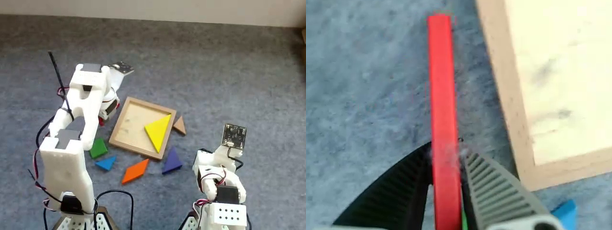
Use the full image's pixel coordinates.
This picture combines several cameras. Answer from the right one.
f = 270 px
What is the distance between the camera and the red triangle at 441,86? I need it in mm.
The depth is 99 millimeters.
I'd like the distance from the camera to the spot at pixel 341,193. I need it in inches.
The camera is 6 inches from the spot at pixel 341,193.
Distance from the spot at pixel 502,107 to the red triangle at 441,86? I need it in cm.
About 3 centimeters apart.
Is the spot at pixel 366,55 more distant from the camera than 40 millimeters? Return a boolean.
True
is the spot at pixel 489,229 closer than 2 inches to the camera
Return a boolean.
False
